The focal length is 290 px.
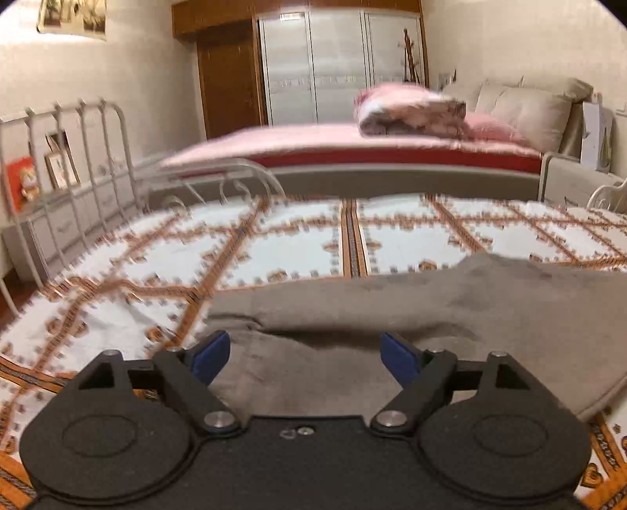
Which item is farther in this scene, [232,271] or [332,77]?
[332,77]

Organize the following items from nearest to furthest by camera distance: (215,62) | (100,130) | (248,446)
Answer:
(248,446) < (100,130) < (215,62)

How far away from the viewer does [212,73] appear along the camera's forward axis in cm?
343.2

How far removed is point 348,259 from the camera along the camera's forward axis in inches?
15.82

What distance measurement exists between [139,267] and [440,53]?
383.9 centimetres

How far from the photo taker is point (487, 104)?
1515 mm

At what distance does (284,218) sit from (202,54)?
4.356 metres

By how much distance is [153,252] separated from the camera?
475mm

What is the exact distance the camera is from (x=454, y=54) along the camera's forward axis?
87.73 inches

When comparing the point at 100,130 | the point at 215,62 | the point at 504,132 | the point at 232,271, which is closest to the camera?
the point at 232,271

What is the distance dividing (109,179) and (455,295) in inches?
91.64

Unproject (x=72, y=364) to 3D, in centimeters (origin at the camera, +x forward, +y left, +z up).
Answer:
(24.0, 26.8, -11.1)

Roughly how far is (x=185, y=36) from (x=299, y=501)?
187.46 inches

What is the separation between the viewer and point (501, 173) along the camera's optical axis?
3.447 ft

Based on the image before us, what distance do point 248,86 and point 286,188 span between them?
329.8 centimetres

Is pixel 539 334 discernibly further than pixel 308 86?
No

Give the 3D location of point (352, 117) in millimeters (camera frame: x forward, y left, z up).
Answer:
(3426, -600, 1937)

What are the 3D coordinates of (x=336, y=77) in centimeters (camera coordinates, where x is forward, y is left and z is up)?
(320.2, -37.9, 244.9)

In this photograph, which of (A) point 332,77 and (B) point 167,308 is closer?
(B) point 167,308

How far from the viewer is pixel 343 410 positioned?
18.5 centimetres

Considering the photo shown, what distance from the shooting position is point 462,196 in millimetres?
1103

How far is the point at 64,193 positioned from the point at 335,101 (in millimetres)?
3242

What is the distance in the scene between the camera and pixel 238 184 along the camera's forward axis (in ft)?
2.288
